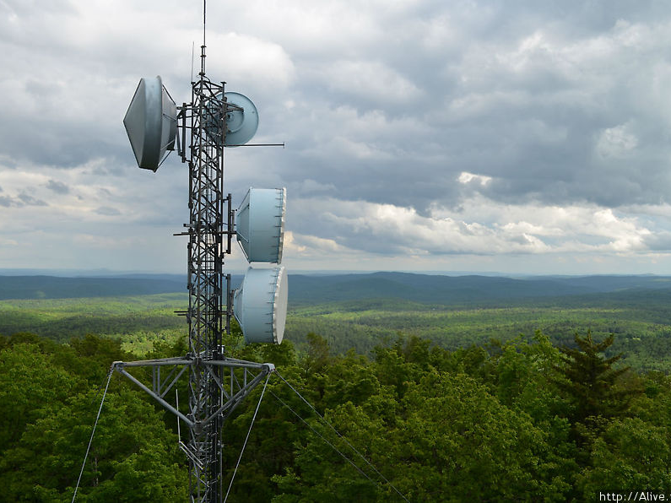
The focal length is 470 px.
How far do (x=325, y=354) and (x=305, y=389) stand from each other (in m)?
15.8

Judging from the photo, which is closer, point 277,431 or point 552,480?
point 552,480

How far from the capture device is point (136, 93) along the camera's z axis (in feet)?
40.6

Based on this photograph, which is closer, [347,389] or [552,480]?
[552,480]

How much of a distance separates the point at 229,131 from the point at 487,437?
15796mm

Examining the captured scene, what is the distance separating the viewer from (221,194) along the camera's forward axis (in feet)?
43.1

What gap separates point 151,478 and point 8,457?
8.38 m

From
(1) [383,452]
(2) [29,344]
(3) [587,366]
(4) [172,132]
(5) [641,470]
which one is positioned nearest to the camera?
(4) [172,132]

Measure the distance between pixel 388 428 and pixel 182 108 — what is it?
2051 cm

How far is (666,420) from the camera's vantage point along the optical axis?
21.5 metres

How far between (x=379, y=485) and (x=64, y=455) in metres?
14.8

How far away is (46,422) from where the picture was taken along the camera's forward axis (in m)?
24.2

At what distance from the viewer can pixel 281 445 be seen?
32.4 meters

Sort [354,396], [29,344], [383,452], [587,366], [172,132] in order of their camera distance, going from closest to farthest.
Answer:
1. [172,132]
2. [383,452]
3. [587,366]
4. [354,396]
5. [29,344]

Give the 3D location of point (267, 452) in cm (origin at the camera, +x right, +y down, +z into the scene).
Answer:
(-471, 1394, 3255)

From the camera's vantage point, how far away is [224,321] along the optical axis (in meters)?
14.2

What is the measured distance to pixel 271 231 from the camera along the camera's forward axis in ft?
41.2

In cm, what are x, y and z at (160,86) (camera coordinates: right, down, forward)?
(-453, -428, 1230)

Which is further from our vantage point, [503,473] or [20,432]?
[20,432]

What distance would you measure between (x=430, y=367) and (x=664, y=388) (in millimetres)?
18643

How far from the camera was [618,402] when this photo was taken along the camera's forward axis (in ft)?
89.1

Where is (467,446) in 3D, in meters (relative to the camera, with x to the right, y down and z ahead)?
(5.66, 8.36, 19.90)

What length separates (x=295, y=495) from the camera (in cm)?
2456
